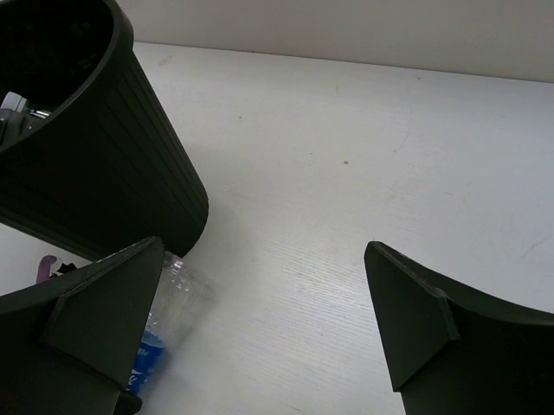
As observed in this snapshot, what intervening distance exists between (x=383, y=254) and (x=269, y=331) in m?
0.305

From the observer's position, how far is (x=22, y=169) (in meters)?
0.237

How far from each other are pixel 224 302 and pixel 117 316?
1.078 feet

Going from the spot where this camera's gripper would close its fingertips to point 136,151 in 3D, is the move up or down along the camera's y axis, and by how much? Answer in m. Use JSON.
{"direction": "up", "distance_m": 0.073}

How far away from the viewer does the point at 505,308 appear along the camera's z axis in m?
0.076

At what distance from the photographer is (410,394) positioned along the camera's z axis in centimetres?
9.9

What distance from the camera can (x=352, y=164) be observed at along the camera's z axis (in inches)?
19.44

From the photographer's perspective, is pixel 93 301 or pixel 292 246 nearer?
pixel 93 301

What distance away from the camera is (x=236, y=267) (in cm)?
44.8

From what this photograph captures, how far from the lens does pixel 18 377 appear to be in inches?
2.72

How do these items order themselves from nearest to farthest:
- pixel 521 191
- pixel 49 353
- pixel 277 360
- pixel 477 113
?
pixel 49 353 → pixel 277 360 → pixel 521 191 → pixel 477 113

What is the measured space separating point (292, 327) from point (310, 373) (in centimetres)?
5.3

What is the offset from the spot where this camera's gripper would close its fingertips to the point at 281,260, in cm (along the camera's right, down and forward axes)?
(1.2, 4.6, 29.1)

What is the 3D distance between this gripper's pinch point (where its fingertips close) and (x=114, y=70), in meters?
0.204

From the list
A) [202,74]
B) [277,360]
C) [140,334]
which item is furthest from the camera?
[202,74]

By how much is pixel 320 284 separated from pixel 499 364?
14.21 inches

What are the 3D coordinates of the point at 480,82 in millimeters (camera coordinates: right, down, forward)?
(318, -203, 523)

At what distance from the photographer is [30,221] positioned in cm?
29.0

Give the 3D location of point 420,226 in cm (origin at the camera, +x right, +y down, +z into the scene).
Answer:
(18.1, 1.8, 42.7)

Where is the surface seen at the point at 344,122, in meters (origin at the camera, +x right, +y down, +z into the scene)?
(0.107, -0.143, 0.537)

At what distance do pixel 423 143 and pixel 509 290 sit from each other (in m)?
0.226

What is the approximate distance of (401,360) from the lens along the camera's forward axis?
0.107 metres

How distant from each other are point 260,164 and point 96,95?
11.79 inches

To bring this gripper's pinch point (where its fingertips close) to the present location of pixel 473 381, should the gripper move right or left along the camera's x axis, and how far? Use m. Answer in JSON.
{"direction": "right", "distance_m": 0.047}

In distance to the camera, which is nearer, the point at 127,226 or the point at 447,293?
the point at 447,293

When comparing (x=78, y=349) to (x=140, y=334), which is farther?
(x=140, y=334)

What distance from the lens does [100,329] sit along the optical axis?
3.89 inches
